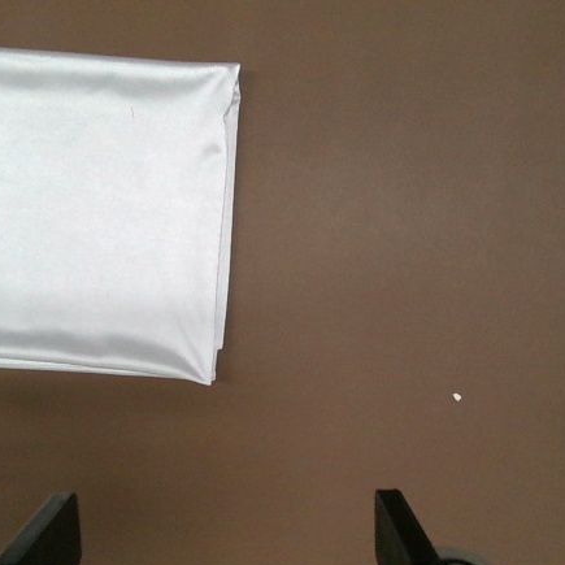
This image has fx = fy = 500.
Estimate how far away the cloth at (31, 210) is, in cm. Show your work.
True span ≈ 34.8 cm
Edge pixels: (21, 366), (43, 53)
Span in pixels = √((43 - 21)² + (366 - 53)²) = 314 px
Distance from the camera = focal length · true span / span in pixels = 500 · 34.8 / 314 = 55.4 cm
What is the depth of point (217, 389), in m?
0.591
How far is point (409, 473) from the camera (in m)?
0.604
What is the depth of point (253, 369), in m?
0.588
